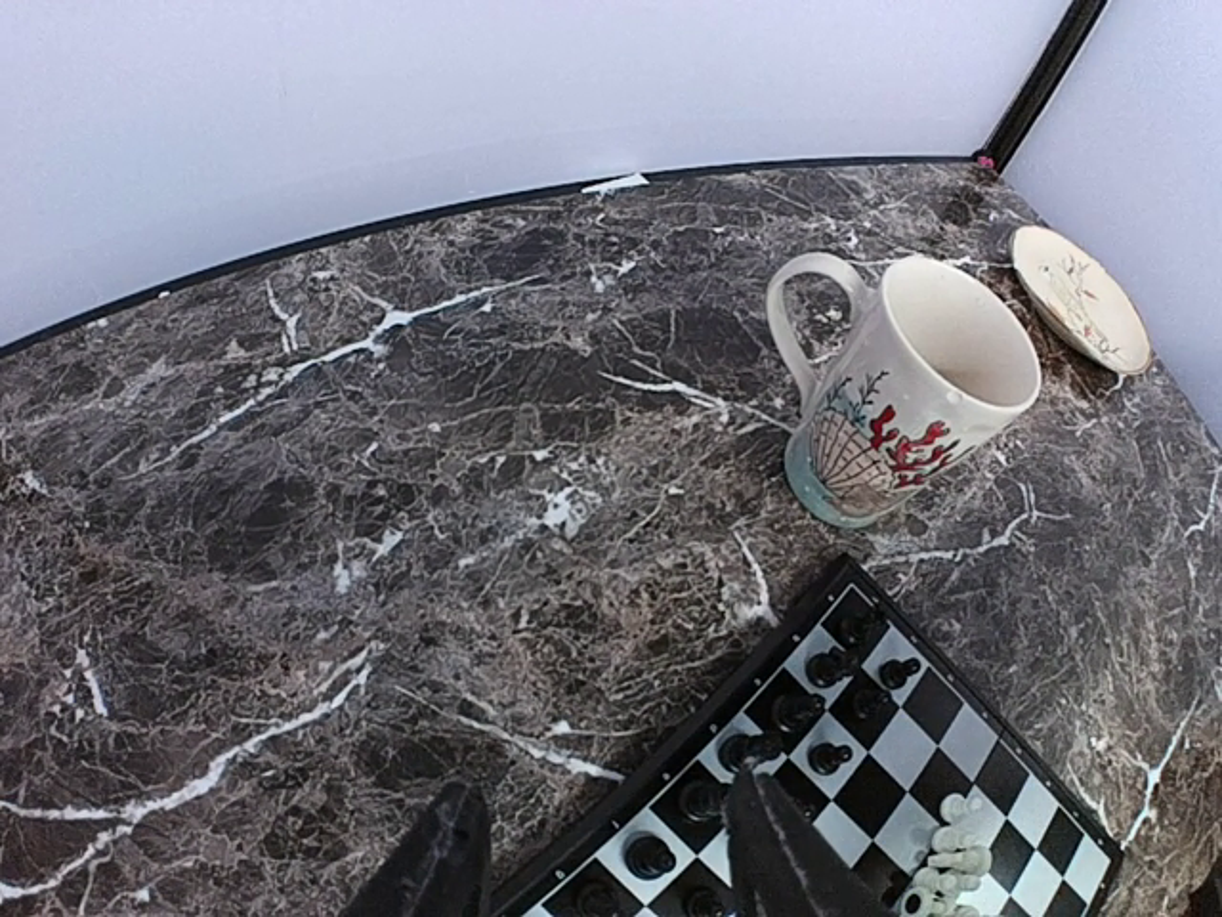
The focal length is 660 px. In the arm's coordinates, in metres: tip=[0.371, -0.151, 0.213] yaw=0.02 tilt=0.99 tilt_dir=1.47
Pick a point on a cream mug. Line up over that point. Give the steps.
Cream mug: pixel (944, 335)
Spot straight below the gripper: (526, 824)
Offset right in the picture ≈ 0.197 m
Offset up in the picture ≈ 0.213 m
Picture right, in the arm's axes = (cos(yaw), sin(yaw)) = (cos(0.02), sin(0.02)) = (1.000, 0.020)
Picture up, in the arm's axes = (-sin(yaw), cos(yaw)) = (-0.020, 1.000)
Move = offset right * picture right + offset up * picture up = 0.197 * (1.000, 0.020) + 0.213 * (-0.020, 1.000) = (0.193, 0.217) m
Target = tip + move = (0.371, -0.151) + (0.193, 0.217) = (0.564, 0.066) m
Distance to move = sqrt(0.193^2 + 0.217^2) = 0.290 m
Lined up before moving (within 0.02 m)? 0.290 >= 0.02, so no
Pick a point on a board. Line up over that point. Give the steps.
Board: pixel (936, 744)
Spot straight below the gripper: (526, 824)
Offset right in the picture ≈ 0.208 m
Offset up in the picture ≈ 0.025 m
Picture right, in the arm's axes = (cos(yaw), sin(yaw)) = (cos(0.02), sin(0.02)) = (1.000, 0.020)
Picture up, in the arm's axes = (-sin(yaw), cos(yaw)) = (-0.020, 1.000)
Move = offset right * picture right + offset up * picture up = 0.208 * (1.000, 0.020) + 0.025 * (-0.020, 1.000) = (0.207, 0.029) m
Target = tip + move = (0.371, -0.151) + (0.207, 0.029) = (0.578, -0.122) m
Distance to move = sqrt(0.207^2 + 0.029^2) = 0.209 m
Lined up before moving (within 0.02 m)? 0.209 >= 0.02, so no
